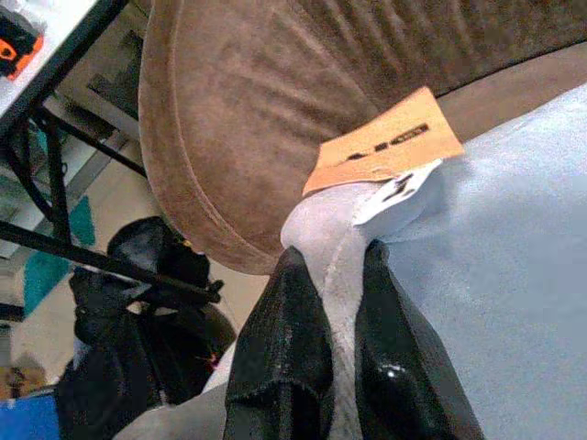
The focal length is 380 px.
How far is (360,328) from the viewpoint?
6.6 cm

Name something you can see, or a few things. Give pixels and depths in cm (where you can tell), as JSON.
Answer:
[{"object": "orange tag", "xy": [386, 147]}, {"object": "small white tag", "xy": [395, 188], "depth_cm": 9.2}]

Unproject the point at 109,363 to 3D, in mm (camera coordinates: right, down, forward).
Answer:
(-480, 354, 930)

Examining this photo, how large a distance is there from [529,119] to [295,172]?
0.363 metres

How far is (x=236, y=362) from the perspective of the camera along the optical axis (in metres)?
0.065

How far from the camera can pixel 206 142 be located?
443 millimetres

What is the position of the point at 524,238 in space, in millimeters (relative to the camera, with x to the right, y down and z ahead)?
(68, 5, 112)

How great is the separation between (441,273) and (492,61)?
20.03 inches

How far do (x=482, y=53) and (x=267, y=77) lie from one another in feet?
0.949

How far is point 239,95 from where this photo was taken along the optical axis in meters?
0.450

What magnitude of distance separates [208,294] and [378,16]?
0.836m

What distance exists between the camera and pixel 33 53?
0.513m

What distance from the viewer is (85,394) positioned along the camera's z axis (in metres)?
0.946

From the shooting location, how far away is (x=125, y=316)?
0.952 m

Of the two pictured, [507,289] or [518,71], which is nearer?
[507,289]

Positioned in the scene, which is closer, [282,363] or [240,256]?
[282,363]

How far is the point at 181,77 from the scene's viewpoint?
436 mm

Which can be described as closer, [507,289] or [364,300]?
[364,300]
